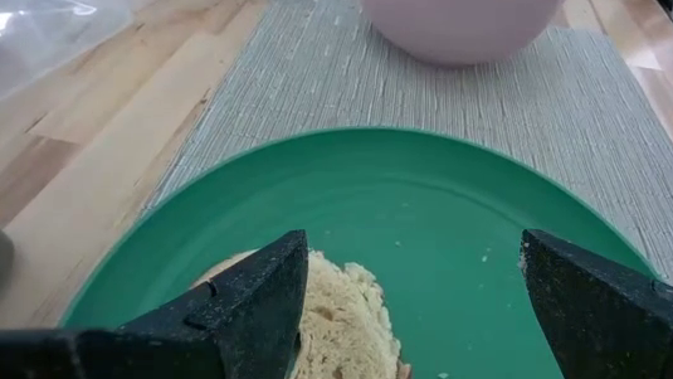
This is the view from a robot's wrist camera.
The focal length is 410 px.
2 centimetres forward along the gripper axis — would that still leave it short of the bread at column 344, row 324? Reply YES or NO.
YES.
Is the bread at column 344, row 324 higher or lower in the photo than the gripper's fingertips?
Lower.
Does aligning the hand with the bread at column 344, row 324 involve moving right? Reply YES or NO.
NO.
